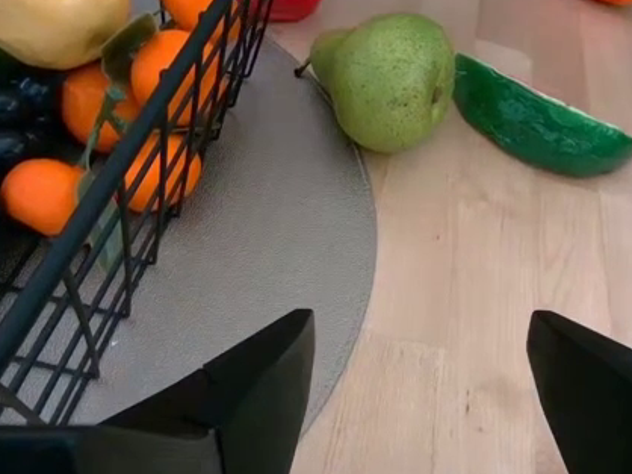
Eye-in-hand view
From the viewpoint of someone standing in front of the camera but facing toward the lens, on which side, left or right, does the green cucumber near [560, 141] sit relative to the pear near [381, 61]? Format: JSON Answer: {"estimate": "left"}
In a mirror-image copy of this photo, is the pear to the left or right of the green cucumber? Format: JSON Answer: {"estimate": "right"}
